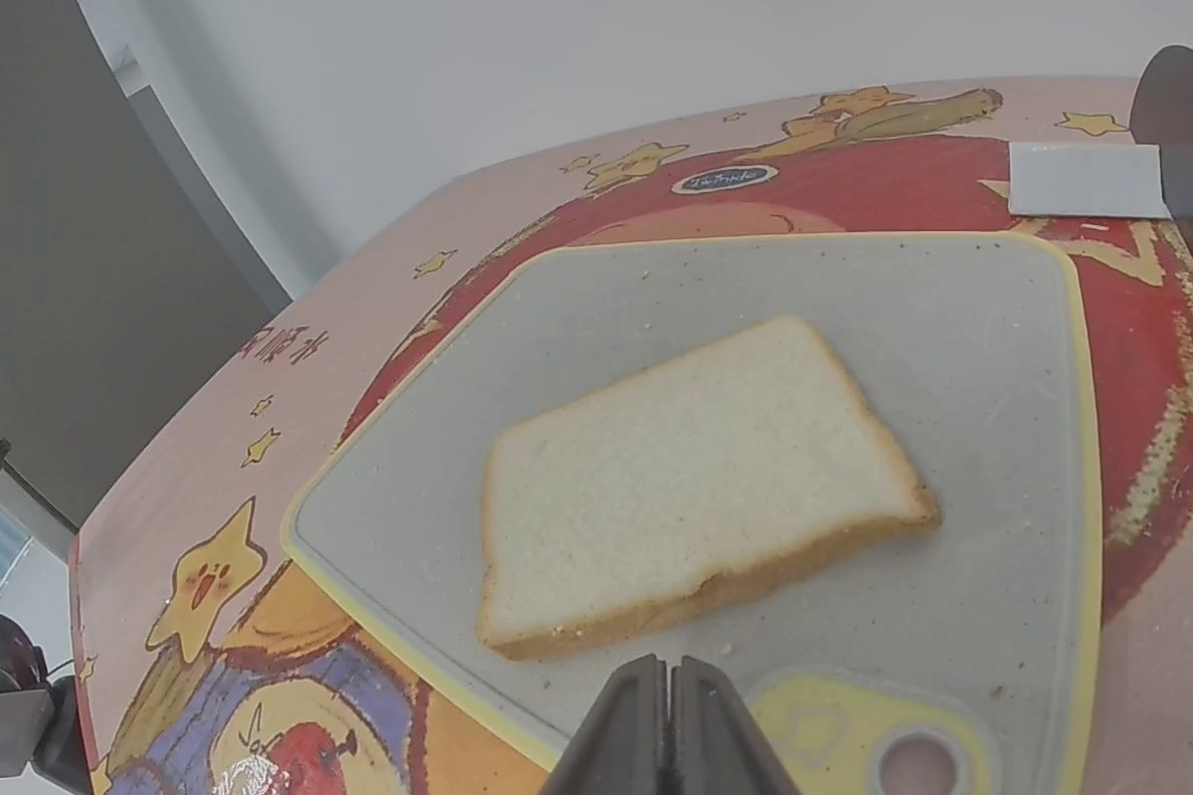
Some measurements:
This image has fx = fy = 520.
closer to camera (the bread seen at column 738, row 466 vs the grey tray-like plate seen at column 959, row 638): The grey tray-like plate.
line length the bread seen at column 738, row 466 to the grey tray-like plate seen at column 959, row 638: 5.6 cm.
